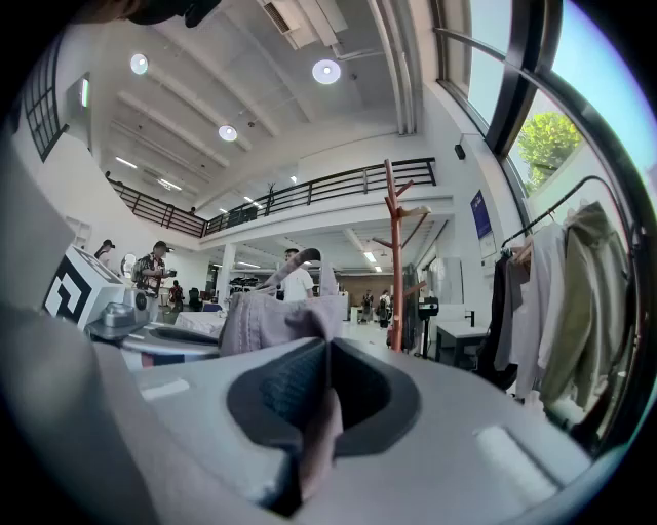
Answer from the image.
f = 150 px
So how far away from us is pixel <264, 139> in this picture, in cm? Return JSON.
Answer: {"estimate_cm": 362.8}
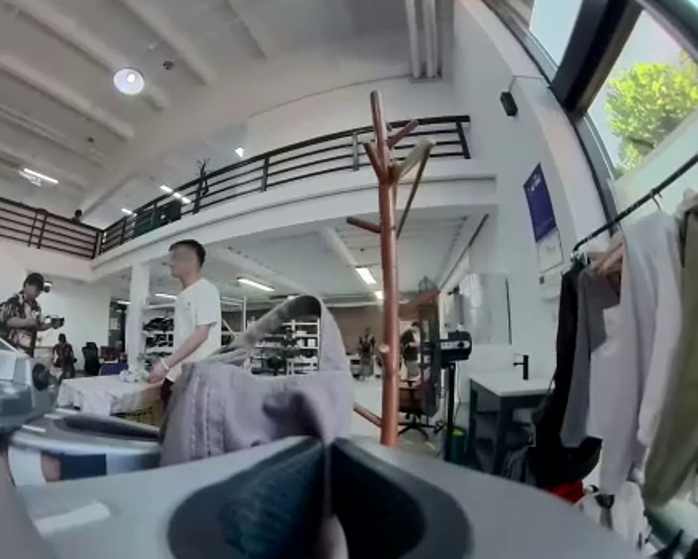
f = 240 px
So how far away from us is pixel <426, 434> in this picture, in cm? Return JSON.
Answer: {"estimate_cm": 263.4}
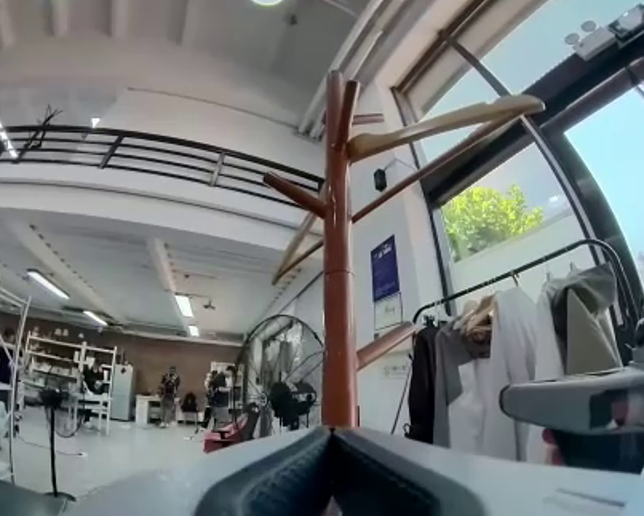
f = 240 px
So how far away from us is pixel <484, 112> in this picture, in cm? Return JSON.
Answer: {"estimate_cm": 18.7}
